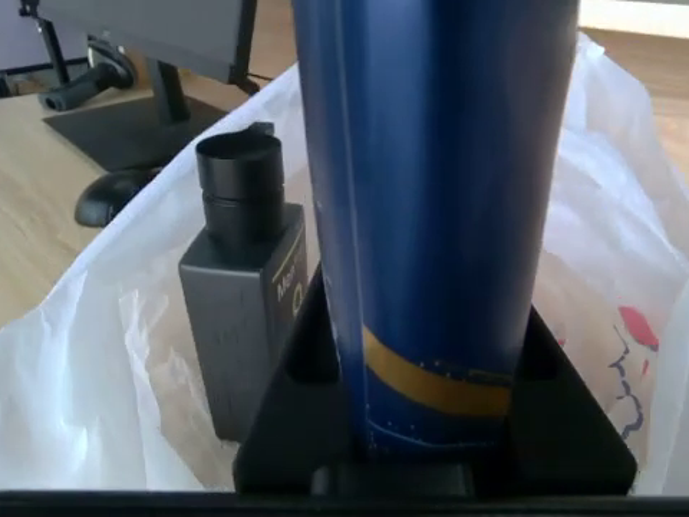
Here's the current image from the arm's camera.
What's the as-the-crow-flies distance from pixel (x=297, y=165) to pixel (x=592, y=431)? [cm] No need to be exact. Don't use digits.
Twenty centimetres.
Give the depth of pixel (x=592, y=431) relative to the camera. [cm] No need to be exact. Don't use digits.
Seven centimetres.
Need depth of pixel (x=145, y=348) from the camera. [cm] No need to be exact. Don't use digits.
Nineteen centimetres.
